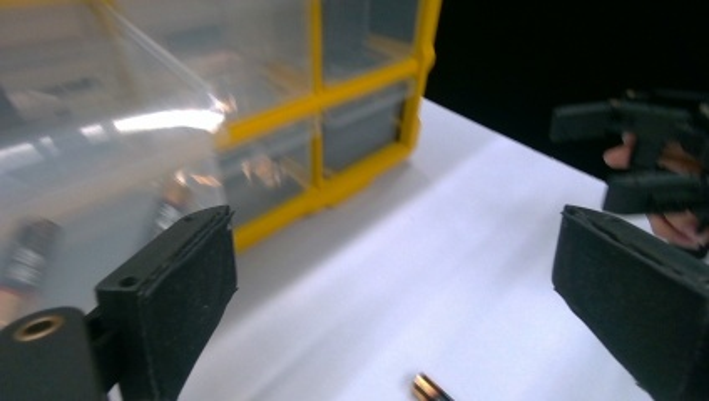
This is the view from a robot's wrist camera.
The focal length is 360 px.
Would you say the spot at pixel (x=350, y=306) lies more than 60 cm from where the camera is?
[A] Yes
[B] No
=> [B] No
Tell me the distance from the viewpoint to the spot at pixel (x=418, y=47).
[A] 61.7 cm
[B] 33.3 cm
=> [B] 33.3 cm
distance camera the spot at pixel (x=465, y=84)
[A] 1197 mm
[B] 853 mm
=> [B] 853 mm
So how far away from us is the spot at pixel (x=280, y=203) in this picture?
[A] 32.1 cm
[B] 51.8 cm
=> [A] 32.1 cm
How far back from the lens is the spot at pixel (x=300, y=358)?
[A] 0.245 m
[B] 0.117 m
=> [A] 0.245 m
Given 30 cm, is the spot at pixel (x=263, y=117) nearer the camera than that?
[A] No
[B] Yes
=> [B] Yes
